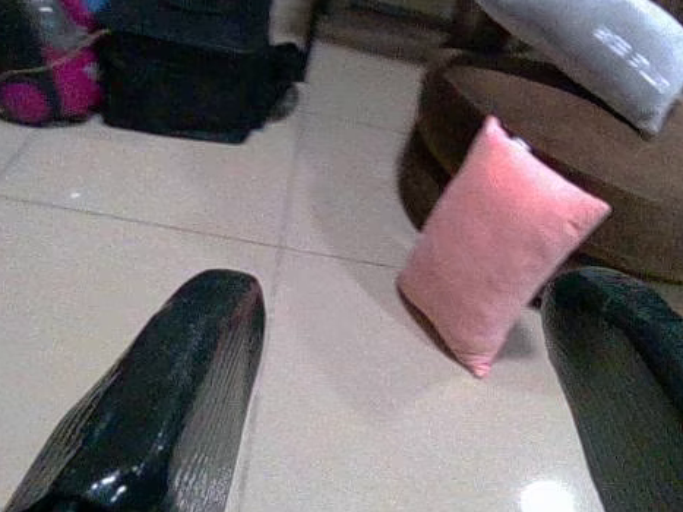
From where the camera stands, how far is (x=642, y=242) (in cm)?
100.0

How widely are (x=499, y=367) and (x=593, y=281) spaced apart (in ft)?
3.366

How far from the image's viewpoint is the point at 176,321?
78 millimetres

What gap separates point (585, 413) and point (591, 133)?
99.1cm

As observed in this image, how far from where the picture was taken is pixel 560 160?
0.972 metres

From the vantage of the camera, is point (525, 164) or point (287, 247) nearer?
point (525, 164)

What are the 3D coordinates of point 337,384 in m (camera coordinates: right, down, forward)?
(-0.007, 0.206, 0.970)

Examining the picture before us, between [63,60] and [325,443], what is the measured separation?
91.3cm

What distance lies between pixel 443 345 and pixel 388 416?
19.3cm

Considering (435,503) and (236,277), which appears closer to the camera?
(236,277)

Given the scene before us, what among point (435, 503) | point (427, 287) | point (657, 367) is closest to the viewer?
point (657, 367)

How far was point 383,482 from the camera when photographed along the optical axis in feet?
2.841

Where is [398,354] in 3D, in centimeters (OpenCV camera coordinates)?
(9.9, 17.1, 103.9)

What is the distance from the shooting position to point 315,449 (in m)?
0.881

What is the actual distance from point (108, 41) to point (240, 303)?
51.27 inches

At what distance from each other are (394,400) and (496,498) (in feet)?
0.686

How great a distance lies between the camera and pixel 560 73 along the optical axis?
1067 millimetres

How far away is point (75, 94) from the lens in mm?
1262

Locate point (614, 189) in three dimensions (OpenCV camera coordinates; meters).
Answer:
(0.445, -0.108, 0.959)

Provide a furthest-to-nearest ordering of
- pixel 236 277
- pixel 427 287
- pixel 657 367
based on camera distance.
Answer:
pixel 427 287
pixel 236 277
pixel 657 367

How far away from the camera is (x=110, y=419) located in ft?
0.206

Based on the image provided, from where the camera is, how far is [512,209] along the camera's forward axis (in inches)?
35.84

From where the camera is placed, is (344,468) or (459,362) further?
(459,362)
